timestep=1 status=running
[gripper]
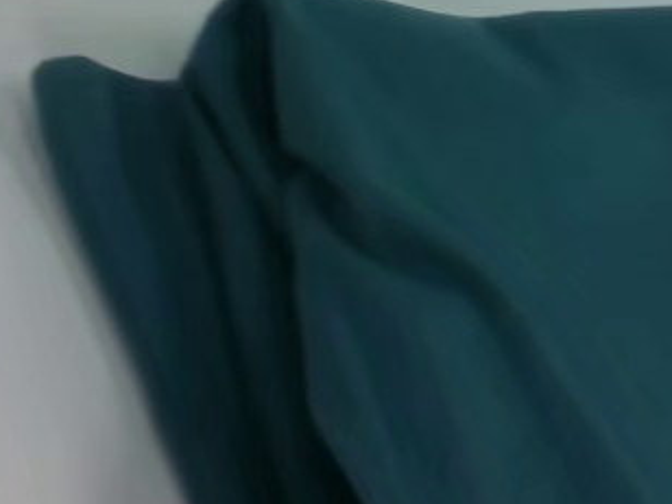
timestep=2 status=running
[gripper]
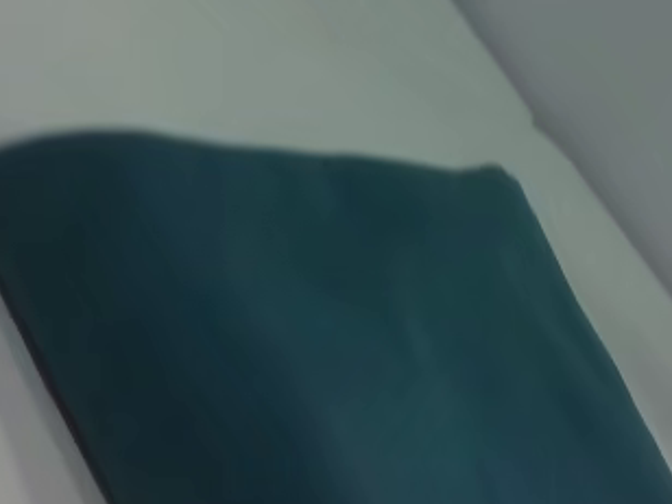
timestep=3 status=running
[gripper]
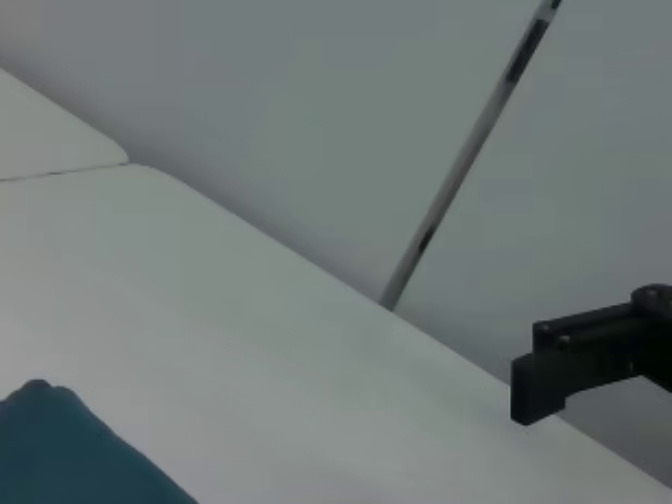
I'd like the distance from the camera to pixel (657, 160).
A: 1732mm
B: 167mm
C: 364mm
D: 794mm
D: 794mm
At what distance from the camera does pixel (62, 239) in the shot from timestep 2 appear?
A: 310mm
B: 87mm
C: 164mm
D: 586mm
A: 310mm
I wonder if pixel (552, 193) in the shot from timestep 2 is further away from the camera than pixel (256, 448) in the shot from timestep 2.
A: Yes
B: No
A: Yes
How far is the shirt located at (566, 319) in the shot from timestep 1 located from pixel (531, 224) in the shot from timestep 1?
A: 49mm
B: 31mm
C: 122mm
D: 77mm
B: 31mm
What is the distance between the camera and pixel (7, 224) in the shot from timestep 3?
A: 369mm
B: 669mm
B: 669mm
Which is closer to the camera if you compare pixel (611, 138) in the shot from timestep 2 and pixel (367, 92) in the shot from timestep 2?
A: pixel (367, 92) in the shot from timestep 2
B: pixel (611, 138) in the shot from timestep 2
A: pixel (367, 92) in the shot from timestep 2
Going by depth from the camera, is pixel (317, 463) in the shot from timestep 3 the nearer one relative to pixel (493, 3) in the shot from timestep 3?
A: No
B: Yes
B: Yes
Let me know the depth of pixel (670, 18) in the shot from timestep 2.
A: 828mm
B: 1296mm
A: 828mm
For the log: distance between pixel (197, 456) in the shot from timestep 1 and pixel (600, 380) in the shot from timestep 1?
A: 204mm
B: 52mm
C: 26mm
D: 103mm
D: 103mm
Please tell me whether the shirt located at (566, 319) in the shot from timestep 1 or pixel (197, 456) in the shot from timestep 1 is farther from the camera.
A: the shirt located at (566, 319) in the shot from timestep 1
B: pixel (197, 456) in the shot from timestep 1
A: the shirt located at (566, 319) in the shot from timestep 1
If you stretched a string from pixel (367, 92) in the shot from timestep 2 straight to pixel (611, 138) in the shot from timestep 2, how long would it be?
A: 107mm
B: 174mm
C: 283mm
C: 283mm
